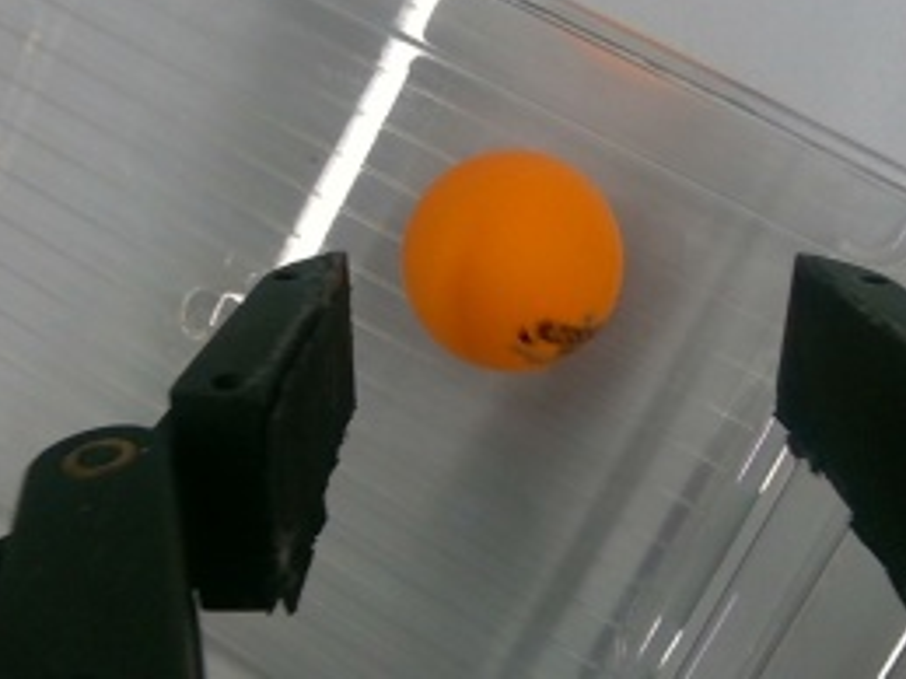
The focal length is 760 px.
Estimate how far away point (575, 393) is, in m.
0.165
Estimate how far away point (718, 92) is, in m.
0.157
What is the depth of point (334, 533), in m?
0.175
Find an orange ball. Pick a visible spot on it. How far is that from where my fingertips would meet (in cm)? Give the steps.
Where the fingertips would meet: at (572, 302), depth ≈ 11.2 cm
Orange ball: at (512, 250), depth ≈ 12.7 cm
Ahead = object depth − fingertip depth = 12.7 − 11.2 = 1.5 cm
Right of the fingertips ≈ -0.9 cm
Down from the fingertips ≈ -0.8 cm
Total distance = √(ahead² + right² + down²) = √(1.5² + (-0.9)² + (-0.8)²) = 1.9 cm
